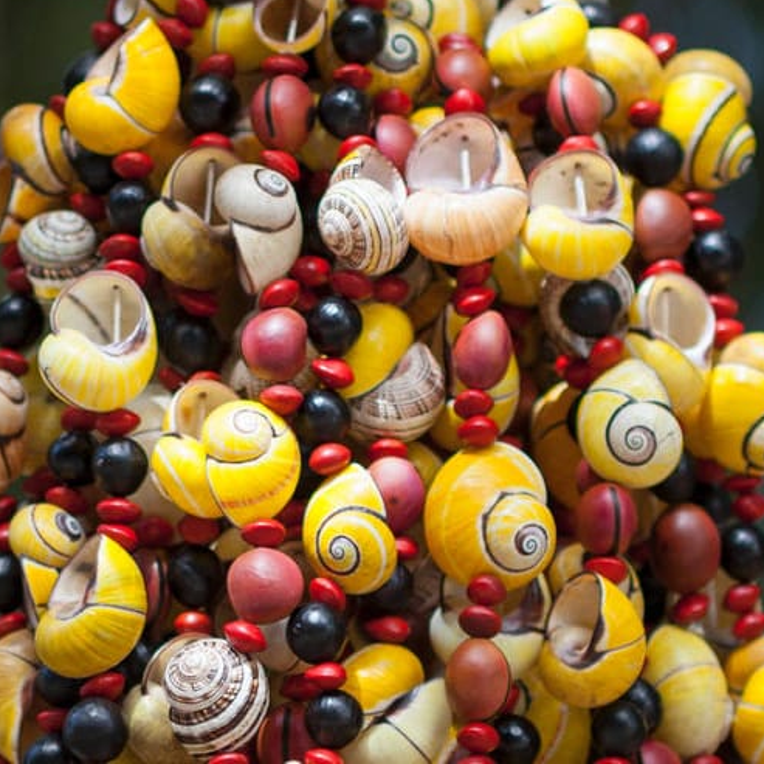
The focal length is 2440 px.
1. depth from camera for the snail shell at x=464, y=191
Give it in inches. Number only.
14.6
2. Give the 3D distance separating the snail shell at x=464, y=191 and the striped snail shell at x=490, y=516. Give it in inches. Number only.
2.0
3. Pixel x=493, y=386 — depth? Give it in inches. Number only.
14.6
